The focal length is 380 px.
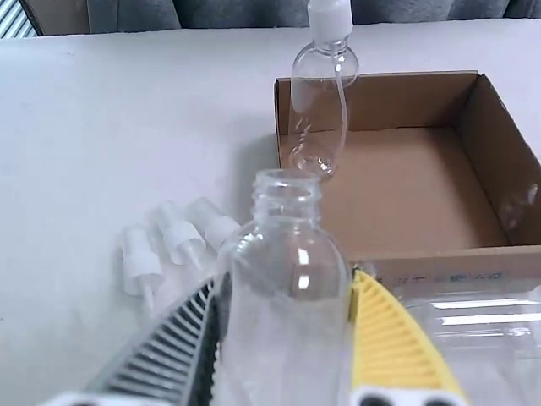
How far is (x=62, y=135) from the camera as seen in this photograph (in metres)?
0.389

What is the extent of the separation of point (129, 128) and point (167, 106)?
0.157 ft

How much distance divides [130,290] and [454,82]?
33.8 cm

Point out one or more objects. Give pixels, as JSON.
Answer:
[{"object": "upright clear uncapped plastic bottle", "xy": [287, 245]}]

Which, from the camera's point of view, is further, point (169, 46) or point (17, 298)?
point (169, 46)

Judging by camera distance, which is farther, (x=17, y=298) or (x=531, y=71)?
(x=531, y=71)

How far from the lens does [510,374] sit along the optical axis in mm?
253

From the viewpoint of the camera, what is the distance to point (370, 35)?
511 millimetres

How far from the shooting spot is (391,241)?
12.69 inches

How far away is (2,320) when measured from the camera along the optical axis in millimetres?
275

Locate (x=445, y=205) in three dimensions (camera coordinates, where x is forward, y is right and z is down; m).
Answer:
(0.342, 0.156, 0.001)

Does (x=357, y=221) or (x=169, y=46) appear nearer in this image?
(x=357, y=221)

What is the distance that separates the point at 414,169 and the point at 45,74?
0.433 meters

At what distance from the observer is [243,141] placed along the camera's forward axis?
0.378 metres

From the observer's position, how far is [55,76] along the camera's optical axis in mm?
452

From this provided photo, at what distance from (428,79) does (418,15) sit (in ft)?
0.770

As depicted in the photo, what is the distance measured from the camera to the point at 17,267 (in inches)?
11.78

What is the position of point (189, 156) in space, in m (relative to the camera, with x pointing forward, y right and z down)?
(0.365, -0.079, -0.046)
